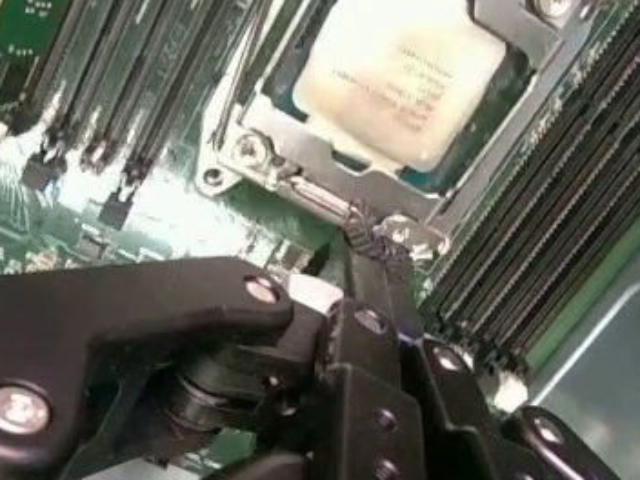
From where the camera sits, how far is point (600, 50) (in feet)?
0.63

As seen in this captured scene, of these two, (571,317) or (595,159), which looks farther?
(571,317)

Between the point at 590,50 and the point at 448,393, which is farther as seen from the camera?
the point at 590,50

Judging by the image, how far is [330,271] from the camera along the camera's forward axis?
0.15 meters

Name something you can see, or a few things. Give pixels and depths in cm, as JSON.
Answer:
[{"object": "cpu cover", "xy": [270, 97], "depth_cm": 18.5}]

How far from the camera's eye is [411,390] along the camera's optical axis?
0.393ft

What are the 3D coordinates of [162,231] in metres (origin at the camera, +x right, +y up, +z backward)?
(-0.044, 0.002, -0.203)

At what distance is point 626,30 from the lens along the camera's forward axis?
7.47 inches

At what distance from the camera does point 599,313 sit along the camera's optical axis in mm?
217

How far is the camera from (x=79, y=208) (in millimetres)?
180

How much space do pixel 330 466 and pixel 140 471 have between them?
0.19 meters

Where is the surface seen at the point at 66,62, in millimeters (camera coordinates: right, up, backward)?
(-62, 43, -181)

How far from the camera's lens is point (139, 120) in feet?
0.62

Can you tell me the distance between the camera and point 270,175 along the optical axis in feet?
0.64

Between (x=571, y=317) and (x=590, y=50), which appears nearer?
(x=590, y=50)

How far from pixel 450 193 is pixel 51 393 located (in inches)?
5.71

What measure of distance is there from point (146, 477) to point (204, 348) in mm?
172

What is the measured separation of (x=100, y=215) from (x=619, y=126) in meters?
0.14
